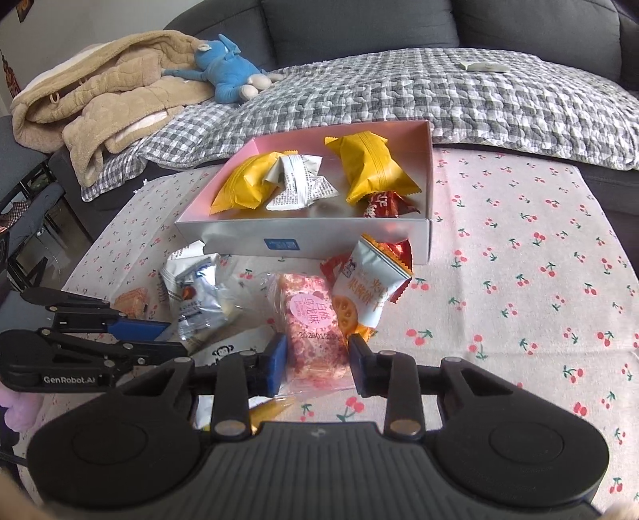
Distance from camera: which is greater, pixel (188, 97) or pixel (164, 275)?
Answer:
pixel (188, 97)
How much distance lies between pixel (336, 164) and pixel (267, 387), point to point? I need it in centimeters. Number only.
Answer:
33.7
At what distance from the camera does pixel (81, 321) appear? I need it in centimeters. Number only.
Answer:
18.1
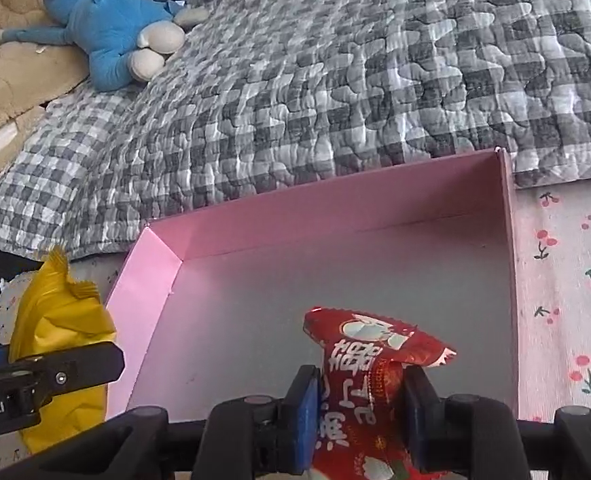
Distance from camera: which is greater, pixel (295, 95) or pixel (589, 58)?
Answer:
pixel (295, 95)
How much distance lies between pixel (295, 95) and pixel (328, 387), point to point? I need it in centimeters. Number only.
Answer:
26.2
At what distance from the camera does pixel (308, 139) appear? I need it in centimeters. Number only.
Answer:
33.5
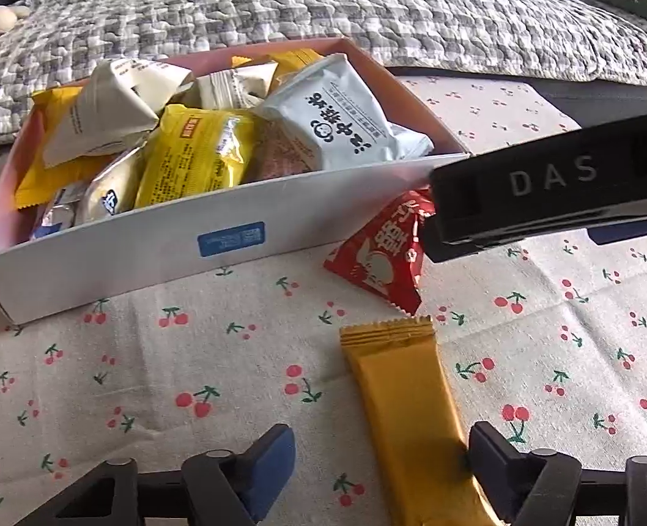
Distance from camera: which is greater, pixel (29, 237) or pixel (221, 340)?
Answer:
pixel (29, 237)
How much distance lies between pixel (29, 237) and pixel (477, 309), point to point? I need it in centimeters. Number only.
Answer:
25.9
At what distance from the camera does pixel (62, 459) appear? I need it in centimeters. Number only.
Answer:
15.7
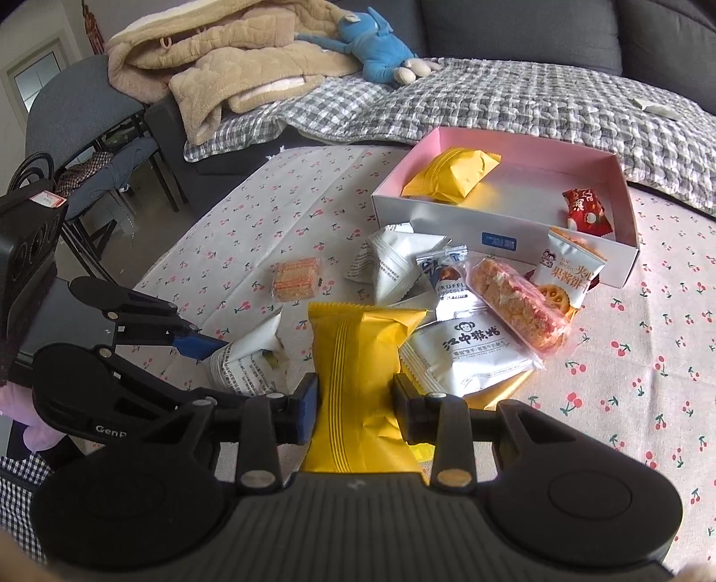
Distance from camera: which is greater, pixel (469, 163) or pixel (596, 368)?
Answer:
pixel (469, 163)
How much distance lies between pixel (143, 185) and pixel (469, 163), point to point? I need it in centimeters. Number only.
Answer:
248.9
At what distance from the camera does pixel (143, 185) appear? I need it in centimeters. Number only.
Answer:
199.7
